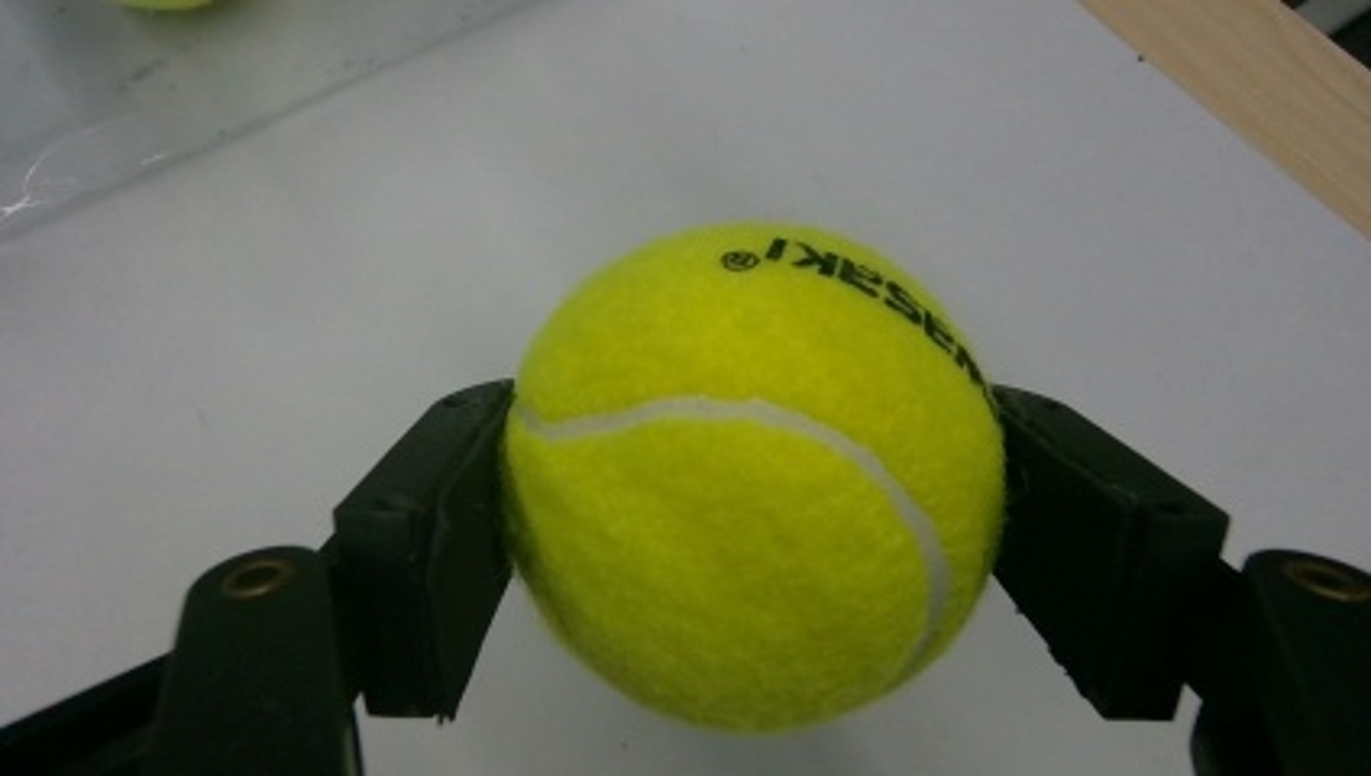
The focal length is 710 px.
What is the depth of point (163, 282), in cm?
18.7
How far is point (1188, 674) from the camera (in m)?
0.069
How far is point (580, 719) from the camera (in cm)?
15.7
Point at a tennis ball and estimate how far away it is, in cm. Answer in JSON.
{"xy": [755, 447], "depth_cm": 6.9}
